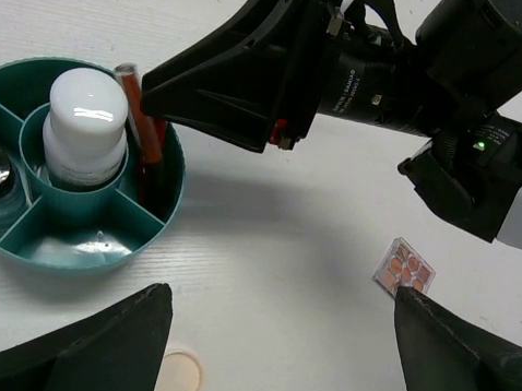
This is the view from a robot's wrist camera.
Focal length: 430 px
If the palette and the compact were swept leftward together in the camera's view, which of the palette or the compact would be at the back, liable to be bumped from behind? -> the palette
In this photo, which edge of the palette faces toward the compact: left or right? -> left
